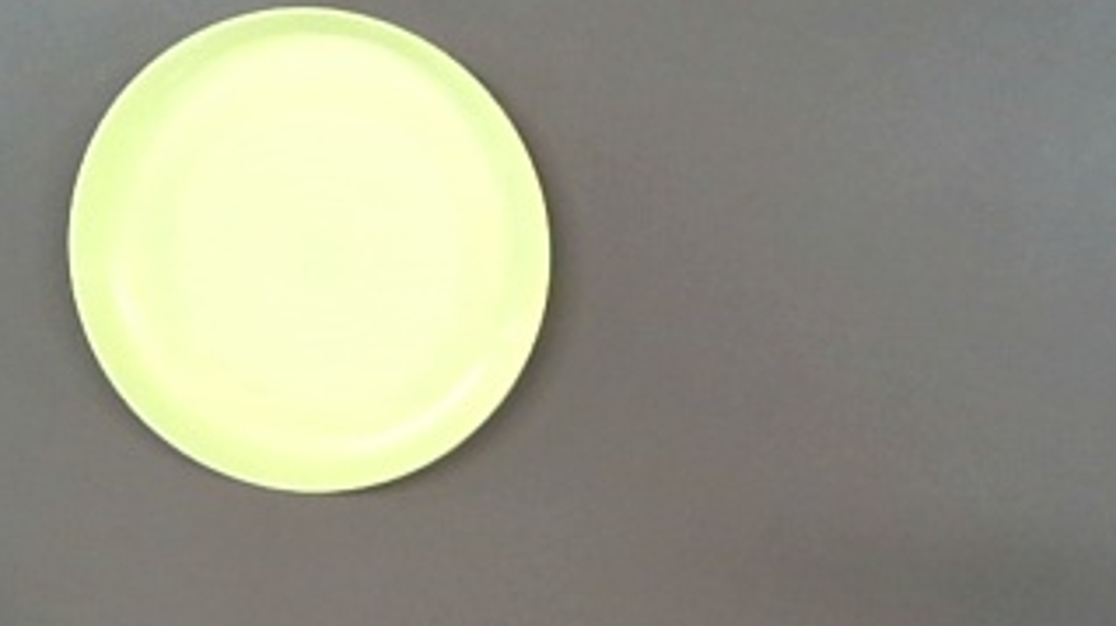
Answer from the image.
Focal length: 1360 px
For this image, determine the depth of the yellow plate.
Somewhere near 535 millimeters.
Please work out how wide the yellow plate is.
Something like 187 millimeters.
